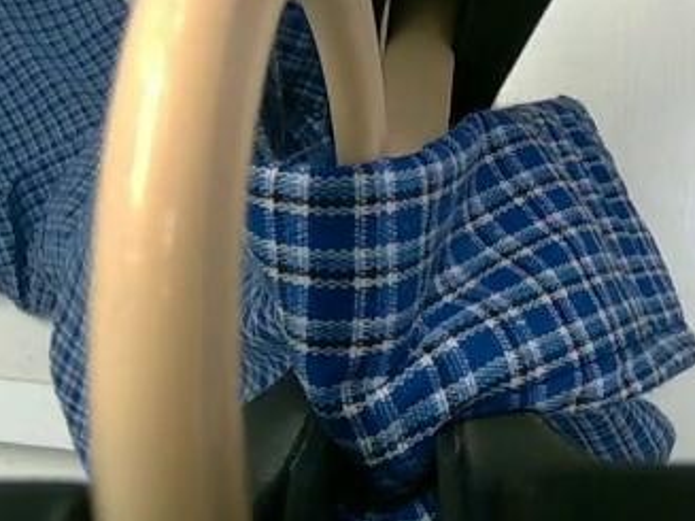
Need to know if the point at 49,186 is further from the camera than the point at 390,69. Yes
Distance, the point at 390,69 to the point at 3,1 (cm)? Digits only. 39
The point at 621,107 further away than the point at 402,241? Yes
